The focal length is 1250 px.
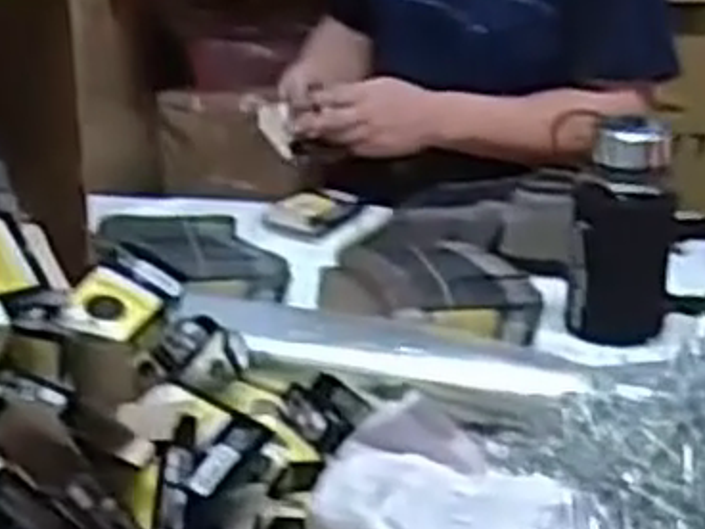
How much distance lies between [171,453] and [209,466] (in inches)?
0.89

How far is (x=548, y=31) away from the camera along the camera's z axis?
4.567 feet

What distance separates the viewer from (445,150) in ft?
4.658

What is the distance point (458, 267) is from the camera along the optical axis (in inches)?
39.27

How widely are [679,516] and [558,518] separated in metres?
0.059

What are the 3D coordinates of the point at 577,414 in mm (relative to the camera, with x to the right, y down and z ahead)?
(124, 83, 682)

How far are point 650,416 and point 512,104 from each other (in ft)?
2.517

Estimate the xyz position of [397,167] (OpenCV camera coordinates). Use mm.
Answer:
(53, -112, 1489)

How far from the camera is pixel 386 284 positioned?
96.8cm

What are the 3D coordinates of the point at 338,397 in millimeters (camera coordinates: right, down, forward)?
(-9, 86, 805)

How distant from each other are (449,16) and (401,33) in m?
0.079

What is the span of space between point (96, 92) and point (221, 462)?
2.166m

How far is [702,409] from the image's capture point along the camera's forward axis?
0.649 m

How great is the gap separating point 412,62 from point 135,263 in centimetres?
78.5

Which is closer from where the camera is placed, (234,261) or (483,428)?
(483,428)

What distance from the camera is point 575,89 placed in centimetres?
138.1

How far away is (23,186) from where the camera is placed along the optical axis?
82.1cm

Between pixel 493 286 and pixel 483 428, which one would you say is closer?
pixel 483 428

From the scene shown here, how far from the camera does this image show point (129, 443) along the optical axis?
67.1 centimetres

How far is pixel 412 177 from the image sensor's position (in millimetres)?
1482
